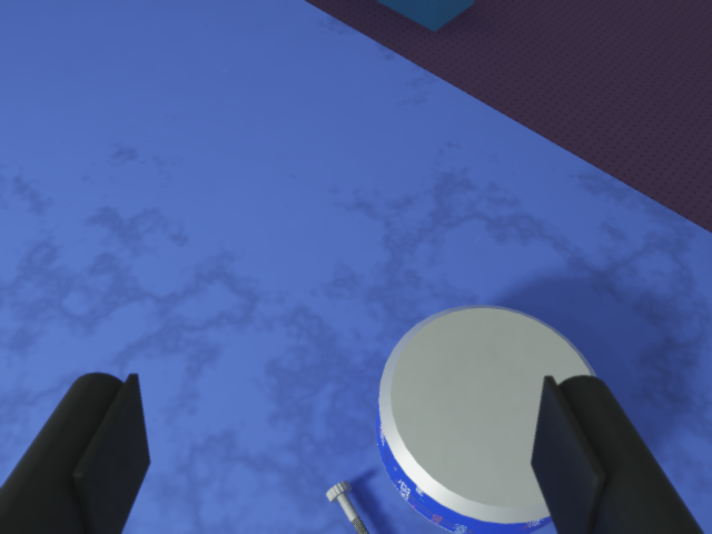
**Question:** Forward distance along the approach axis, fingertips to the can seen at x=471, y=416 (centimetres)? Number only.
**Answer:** 8.8

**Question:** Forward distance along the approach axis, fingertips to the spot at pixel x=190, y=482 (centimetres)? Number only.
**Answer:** 9.5

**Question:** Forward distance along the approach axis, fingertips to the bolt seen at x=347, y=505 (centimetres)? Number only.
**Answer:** 8.2

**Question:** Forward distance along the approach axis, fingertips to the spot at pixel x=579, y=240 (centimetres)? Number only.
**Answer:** 19.5

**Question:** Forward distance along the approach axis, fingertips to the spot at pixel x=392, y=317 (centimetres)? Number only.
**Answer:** 15.8

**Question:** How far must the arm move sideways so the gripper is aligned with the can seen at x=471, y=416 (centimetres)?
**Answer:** right: 4.5

